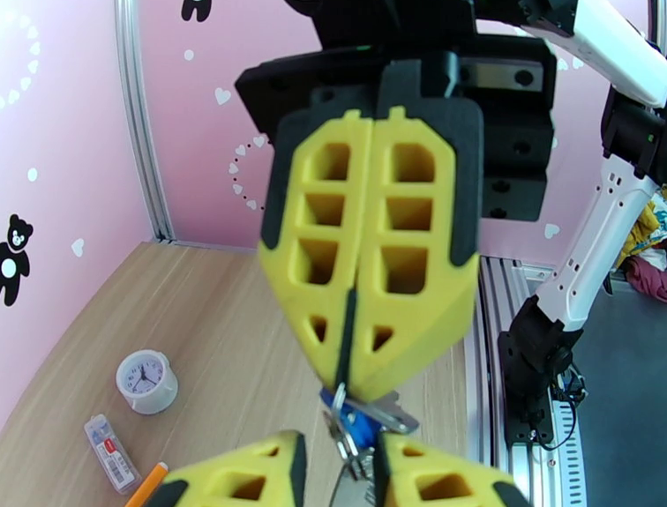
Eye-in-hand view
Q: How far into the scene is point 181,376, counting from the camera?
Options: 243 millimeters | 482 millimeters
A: 482 millimeters
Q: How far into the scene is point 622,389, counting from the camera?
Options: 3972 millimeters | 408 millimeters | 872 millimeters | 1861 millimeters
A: 408 millimeters
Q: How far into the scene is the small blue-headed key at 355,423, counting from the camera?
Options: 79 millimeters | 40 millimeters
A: 79 millimeters
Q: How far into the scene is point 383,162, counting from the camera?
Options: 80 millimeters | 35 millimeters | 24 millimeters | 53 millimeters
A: 80 millimeters
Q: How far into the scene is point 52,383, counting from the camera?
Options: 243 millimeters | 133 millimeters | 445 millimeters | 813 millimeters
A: 445 millimeters
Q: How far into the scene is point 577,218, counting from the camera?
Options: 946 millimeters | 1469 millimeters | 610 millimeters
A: 610 millimeters
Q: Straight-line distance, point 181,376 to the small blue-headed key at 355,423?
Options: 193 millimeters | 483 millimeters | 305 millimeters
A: 483 millimeters
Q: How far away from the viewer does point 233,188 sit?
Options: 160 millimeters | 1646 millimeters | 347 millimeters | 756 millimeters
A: 756 millimeters
